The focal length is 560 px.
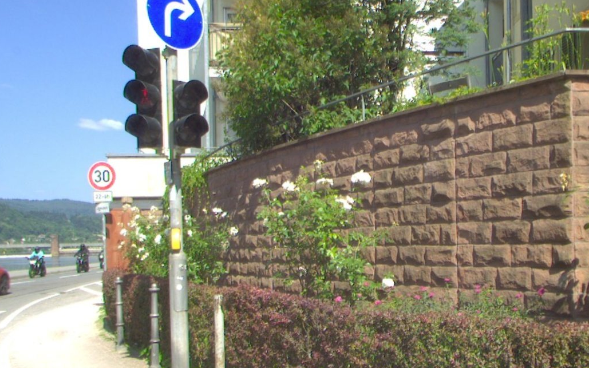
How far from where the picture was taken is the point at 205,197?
9462 mm

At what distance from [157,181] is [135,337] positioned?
596cm

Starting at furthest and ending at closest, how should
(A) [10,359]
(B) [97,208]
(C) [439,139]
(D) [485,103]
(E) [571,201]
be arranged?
1. (B) [97,208]
2. (A) [10,359]
3. (C) [439,139]
4. (D) [485,103]
5. (E) [571,201]

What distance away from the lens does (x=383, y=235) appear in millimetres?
5091

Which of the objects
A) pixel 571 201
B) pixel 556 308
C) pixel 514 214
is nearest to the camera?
pixel 571 201

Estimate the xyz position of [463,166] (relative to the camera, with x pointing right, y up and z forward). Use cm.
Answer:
(145, 14, 474)

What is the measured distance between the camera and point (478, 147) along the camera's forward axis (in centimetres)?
462

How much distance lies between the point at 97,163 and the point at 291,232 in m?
8.14

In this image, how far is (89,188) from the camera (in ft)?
40.2

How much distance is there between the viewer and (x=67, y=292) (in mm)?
18836

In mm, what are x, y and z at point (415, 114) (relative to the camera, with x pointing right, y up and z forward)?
(1126, 617, 5203)

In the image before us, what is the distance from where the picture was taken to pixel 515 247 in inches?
170

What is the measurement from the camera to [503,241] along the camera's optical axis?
14.5 feet

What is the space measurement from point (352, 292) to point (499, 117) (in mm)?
1961

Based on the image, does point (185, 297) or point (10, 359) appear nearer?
point (185, 297)

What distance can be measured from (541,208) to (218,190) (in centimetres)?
561

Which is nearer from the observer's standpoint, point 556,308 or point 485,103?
point 556,308

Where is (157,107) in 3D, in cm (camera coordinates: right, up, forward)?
(-118, 62, 512)

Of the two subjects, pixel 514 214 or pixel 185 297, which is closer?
pixel 514 214

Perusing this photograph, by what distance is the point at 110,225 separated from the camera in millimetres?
12588

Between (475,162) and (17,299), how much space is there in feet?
50.7

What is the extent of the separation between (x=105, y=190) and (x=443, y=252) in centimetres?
913

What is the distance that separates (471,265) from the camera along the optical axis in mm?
4605
